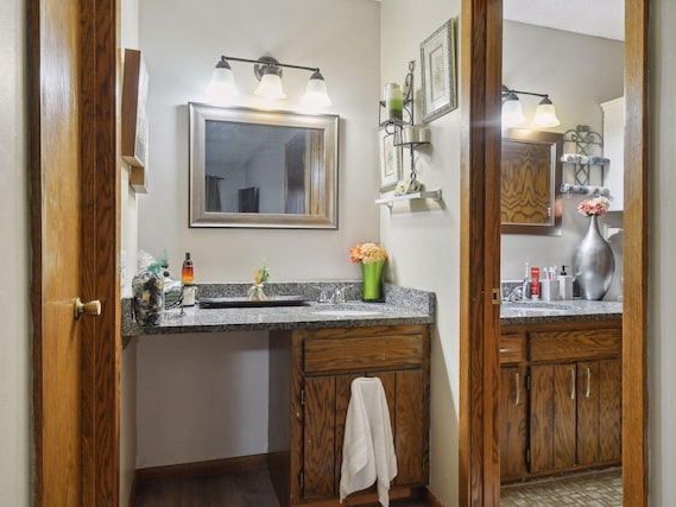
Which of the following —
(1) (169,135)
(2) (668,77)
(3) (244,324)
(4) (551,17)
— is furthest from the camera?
(4) (551,17)

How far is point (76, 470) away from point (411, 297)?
1.56m

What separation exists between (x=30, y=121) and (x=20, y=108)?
4cm

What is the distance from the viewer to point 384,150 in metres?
2.65

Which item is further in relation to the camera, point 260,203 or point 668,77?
point 260,203

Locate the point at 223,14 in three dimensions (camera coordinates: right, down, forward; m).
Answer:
(-0.63, -1.31, 2.50)

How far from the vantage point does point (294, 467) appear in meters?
1.96

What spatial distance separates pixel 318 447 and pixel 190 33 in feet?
7.20

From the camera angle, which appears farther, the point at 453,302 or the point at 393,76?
the point at 393,76

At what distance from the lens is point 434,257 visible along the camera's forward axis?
7.02 feet

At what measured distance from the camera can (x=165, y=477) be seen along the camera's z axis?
236 centimetres

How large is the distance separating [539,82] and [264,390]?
103 inches

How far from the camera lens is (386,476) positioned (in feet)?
6.51

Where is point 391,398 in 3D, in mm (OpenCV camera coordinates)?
(239, 651, 2065)

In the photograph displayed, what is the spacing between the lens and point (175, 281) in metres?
2.25

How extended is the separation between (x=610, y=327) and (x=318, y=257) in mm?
1607

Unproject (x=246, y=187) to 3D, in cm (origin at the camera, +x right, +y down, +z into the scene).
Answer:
(-51, -37, 256)

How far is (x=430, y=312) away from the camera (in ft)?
6.98

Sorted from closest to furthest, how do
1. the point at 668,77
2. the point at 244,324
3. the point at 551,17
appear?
the point at 668,77 → the point at 244,324 → the point at 551,17

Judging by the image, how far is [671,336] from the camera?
0.98 m

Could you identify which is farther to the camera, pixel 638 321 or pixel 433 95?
pixel 433 95

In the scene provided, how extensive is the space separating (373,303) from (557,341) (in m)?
0.96

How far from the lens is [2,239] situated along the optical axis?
0.65 metres
